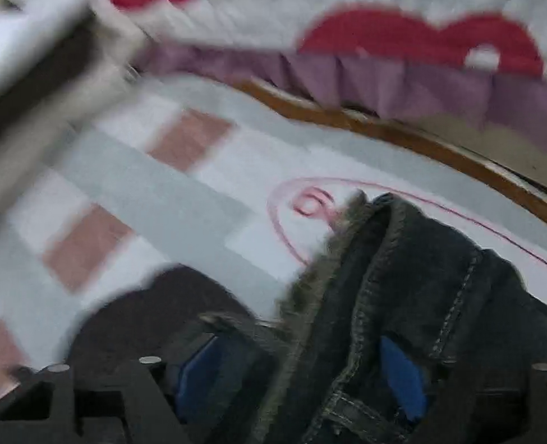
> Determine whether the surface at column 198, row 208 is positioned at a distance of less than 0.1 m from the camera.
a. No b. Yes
a
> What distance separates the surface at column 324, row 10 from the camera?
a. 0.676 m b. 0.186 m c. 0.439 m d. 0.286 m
d
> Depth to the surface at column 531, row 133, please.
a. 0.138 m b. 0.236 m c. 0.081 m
b
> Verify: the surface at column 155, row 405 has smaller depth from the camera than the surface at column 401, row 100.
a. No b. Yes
b
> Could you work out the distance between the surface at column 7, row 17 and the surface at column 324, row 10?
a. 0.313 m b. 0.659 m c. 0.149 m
a
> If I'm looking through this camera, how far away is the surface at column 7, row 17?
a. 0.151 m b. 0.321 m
b
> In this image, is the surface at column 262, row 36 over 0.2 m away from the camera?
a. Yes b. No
a
